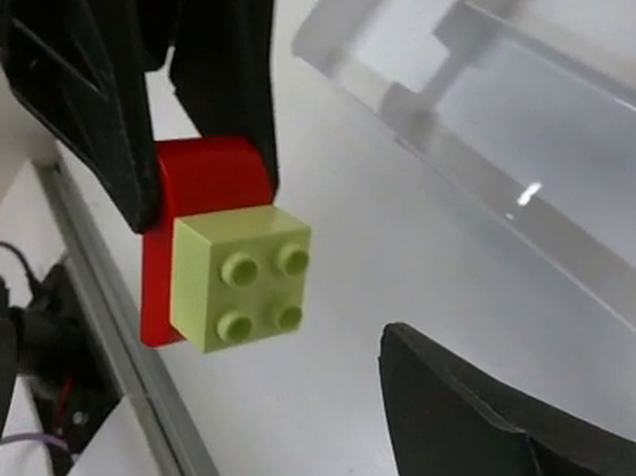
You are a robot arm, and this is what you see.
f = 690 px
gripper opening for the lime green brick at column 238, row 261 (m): 0.035
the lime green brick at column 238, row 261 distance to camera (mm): 166
